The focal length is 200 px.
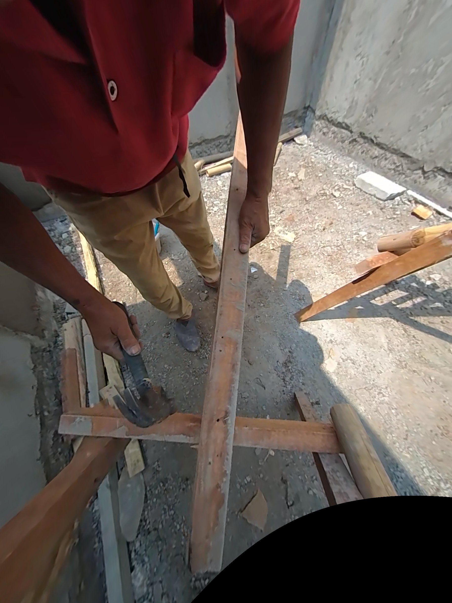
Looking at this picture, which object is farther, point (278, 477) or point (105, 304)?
point (278, 477)

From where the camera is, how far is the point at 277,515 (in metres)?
0.751

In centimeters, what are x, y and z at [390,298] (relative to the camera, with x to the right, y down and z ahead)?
(97.0, -2.0, 115.7)

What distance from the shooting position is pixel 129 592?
27.08 inches

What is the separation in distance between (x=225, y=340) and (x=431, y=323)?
131.9cm

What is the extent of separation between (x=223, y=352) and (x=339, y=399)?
2.607 feet

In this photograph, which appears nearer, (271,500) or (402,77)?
(271,500)

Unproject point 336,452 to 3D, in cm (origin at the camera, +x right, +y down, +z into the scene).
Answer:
(22.4, 30.5, 39.8)

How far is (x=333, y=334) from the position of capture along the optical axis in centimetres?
104.1

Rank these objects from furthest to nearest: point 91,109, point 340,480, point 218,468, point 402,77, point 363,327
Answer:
point 402,77
point 363,327
point 218,468
point 340,480
point 91,109

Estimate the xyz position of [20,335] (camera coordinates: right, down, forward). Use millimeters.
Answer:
(-940, 154, 897)

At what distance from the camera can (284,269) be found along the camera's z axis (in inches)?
50.67

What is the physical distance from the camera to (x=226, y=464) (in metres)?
0.374

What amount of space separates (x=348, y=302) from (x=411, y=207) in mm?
1165

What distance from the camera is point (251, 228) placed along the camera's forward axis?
1.422 ft

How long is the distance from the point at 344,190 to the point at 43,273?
2.148m

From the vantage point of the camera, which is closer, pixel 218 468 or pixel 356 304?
pixel 218 468

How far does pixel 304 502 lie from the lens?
0.769 metres

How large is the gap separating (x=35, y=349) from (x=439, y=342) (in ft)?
6.672

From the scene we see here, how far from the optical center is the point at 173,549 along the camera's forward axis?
735 mm

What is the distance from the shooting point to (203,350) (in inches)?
40.25

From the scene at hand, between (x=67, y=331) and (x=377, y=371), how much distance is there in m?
1.608

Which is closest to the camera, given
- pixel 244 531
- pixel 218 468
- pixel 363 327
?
pixel 218 468
